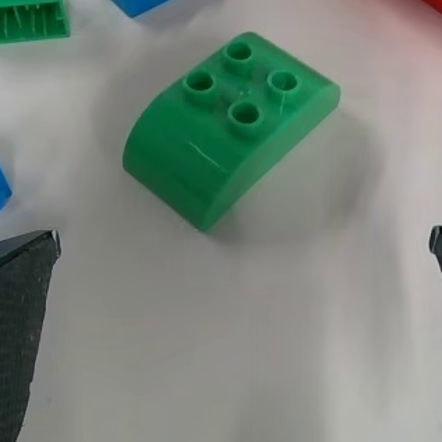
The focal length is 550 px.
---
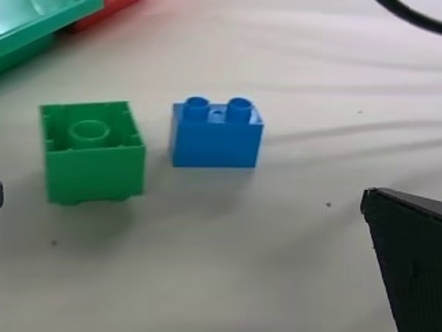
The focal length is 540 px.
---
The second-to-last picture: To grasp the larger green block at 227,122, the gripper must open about 37 millimeters.
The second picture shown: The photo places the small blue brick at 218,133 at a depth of 193 millimeters.
